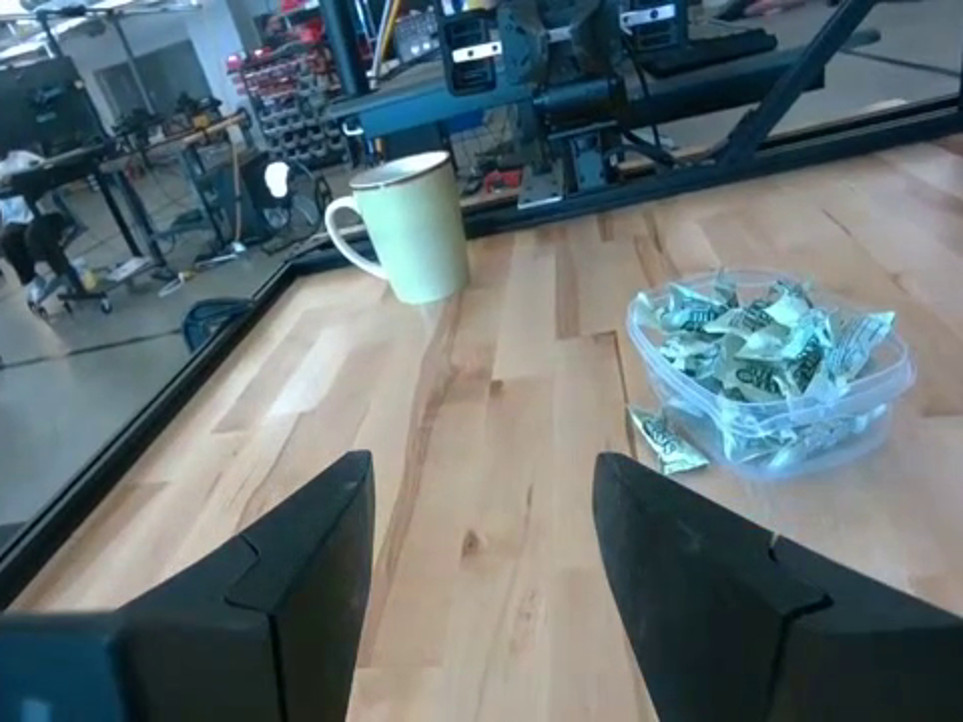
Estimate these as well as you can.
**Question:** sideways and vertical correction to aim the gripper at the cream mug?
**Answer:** Left 1.0 inches / up 0.3 inches.

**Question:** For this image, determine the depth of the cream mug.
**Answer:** ~18.2 inches.

